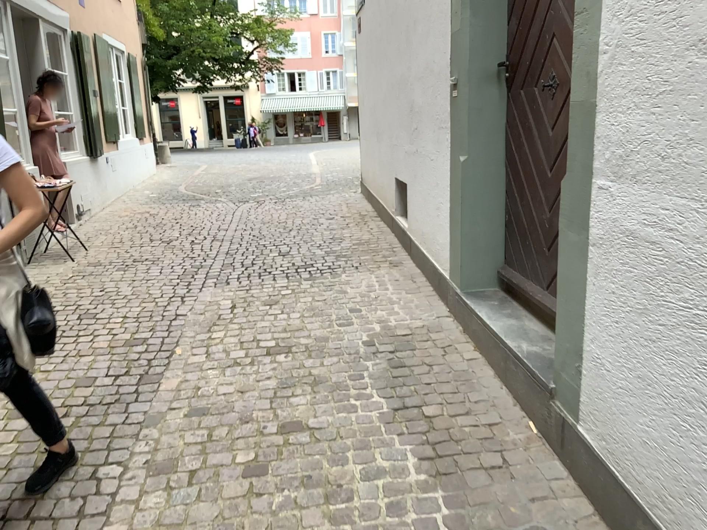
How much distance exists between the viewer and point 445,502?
2023 millimetres

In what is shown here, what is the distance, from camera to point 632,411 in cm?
172

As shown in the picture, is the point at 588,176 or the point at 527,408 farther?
the point at 527,408

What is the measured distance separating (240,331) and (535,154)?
197 centimetres

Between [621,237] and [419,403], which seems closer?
[621,237]

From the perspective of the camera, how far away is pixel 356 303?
395 cm

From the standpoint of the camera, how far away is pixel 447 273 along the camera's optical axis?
3.66 meters

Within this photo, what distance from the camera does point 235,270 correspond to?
4875mm

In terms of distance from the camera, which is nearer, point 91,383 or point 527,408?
point 527,408

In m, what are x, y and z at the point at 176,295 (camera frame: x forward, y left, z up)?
(4.34, 1.26, -0.22)

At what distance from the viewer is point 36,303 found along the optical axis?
6.24 ft

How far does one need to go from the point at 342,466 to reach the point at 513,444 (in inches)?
26.8

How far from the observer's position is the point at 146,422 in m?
2.66

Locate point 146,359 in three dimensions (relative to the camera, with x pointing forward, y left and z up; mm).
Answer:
(3303, 1129, -525)

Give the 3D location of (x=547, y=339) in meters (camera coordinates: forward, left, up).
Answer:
(2.62, -0.89, -0.33)

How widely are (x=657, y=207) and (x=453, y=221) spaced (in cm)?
196

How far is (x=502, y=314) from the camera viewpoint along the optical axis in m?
3.04

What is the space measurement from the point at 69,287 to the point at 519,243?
3.46 metres

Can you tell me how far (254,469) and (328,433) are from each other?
1.18 feet

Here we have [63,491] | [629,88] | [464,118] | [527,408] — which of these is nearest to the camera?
[629,88]

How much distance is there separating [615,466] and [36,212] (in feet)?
6.50

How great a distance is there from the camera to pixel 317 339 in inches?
134

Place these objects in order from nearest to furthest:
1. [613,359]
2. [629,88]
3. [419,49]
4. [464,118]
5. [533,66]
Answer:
[629,88]
[613,359]
[533,66]
[464,118]
[419,49]
